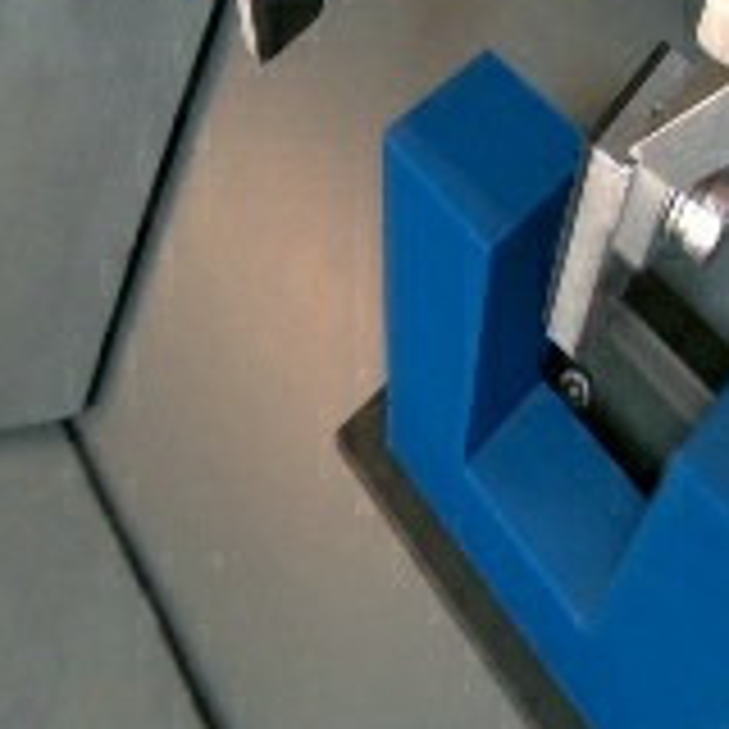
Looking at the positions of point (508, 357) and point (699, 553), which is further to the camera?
point (508, 357)

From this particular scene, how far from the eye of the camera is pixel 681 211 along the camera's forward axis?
4.29 inches

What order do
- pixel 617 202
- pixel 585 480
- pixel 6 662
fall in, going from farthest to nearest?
pixel 6 662
pixel 585 480
pixel 617 202

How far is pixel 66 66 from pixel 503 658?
0.830ft

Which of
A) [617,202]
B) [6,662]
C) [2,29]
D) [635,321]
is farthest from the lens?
[6,662]

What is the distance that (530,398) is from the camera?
188mm

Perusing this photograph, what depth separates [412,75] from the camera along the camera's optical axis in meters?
0.245

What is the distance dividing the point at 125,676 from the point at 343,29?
0.775 feet

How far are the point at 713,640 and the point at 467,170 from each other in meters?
0.076

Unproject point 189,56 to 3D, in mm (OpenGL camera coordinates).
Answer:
(-76, 100, -301)

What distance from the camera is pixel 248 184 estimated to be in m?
0.297

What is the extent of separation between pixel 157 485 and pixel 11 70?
6.11 inches

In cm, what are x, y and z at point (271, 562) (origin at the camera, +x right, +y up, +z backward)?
(-3.9, -6.1, -30.2)

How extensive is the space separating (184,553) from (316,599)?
0.081 m

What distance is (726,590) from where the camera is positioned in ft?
0.373

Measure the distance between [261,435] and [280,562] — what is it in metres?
0.040

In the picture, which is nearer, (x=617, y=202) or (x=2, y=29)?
(x=617, y=202)

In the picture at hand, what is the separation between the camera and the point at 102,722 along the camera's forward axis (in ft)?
1.073

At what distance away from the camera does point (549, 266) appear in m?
0.149

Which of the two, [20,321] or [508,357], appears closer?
[508,357]

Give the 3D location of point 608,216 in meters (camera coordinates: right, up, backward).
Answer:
(0.038, 0.018, -0.110)

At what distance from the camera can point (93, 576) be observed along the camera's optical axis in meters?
0.353

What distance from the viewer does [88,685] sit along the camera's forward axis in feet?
1.094
